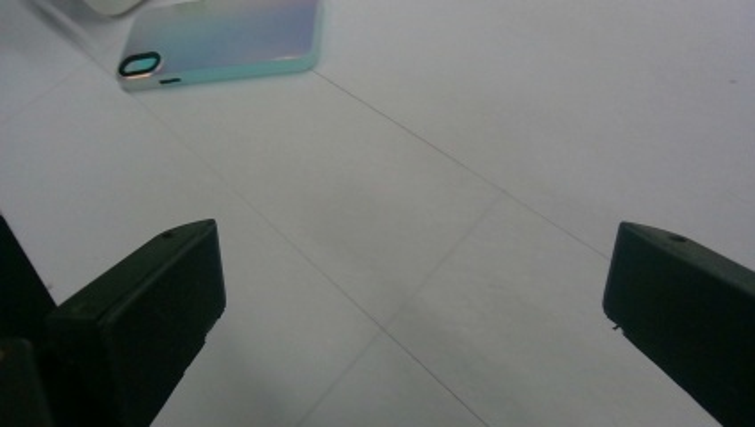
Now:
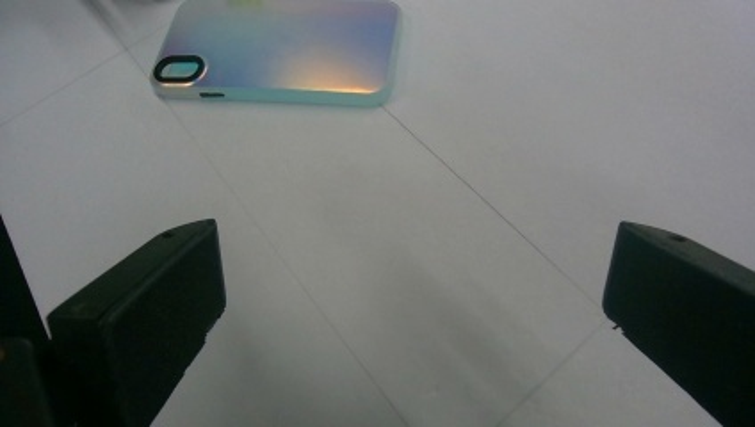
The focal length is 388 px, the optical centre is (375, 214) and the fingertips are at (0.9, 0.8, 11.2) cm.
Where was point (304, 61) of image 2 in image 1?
[244, 42]
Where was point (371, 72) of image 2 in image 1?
[298, 41]
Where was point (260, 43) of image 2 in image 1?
[207, 35]
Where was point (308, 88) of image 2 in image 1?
[249, 61]
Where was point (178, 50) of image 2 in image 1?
[138, 49]
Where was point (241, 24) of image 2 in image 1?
[189, 23]
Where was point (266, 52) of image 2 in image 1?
[212, 41]
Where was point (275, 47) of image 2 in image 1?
[218, 36]
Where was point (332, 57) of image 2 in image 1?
[266, 36]
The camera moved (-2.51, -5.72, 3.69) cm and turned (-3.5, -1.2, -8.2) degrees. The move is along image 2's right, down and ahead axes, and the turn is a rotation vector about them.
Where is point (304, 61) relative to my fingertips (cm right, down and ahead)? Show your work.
Match in image 1: (244, 42)
Lens distortion: small
With the camera's turn undone = (244, 42) rotated by (3.5, 1.2, 8.2) degrees = (277, -3)
Shift in y = -3 − 61 = -64 px
Pixels from centre = -3 − 214 = -217 px
Depth = (focal length × move down − pixels from centre × move ahead) / shift = (388 × (-5.72) − (-217) × 3.69) / (-64) = (-2219.36 − (-800.73)) / (-64) = -1418.63 / (-64) = 22.2 cm
Right of the camera = (x − centre x) × depth / focal length = (304 − 375) × 22.2 / 388 = -4.1 cm
Down from the camera = (y − centre y) × depth / focal length = (61 − 214) × 22.2 / 388 = -8.8 cm
From the fingertips = (right, down, depth) − fingertips = (-4.1, -8.8, 22.2) − (0.9, 0.8, 11.2) = (-5.0, -9.6, 11.0) cm
Between the fingers? no
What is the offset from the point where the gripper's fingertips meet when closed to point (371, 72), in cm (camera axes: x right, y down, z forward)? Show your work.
Match in image 1: (298, 41)
Lens distortion: small
With the camera's turn undone = (298, 41) rotated by (3.5, 1.2, 8.2) degrees = (332, 3)
Shift in y = 3 − 72 = -69 px
Pixels from centre = 3 − 214 = -211 px
Depth = (focal length × move down − pixels from centre × move ahead) / shift = (388 × (-5.72) − (-211) × 3.69) / (-69) = (-2219.36 − (-778.59)) / (-69) = -1440.77 / (-69) = 20.9 cm
Right of the camera = (x − centre x) × depth / focal length = (371 − 375) × 20.9 / 388 = -0.2 cm
Down from the camera = (y − centre y) × depth / focal length = (72 − 214) × 20.9 / 388 = -7.6 cm
From the fingertips = (right, down, depth) − fingertips = (-0.2, -7.6, 20.9) − (0.9, 0.8, 11.2) = (-1.1, -8.4, 9.7) cm
Between the fingers? no
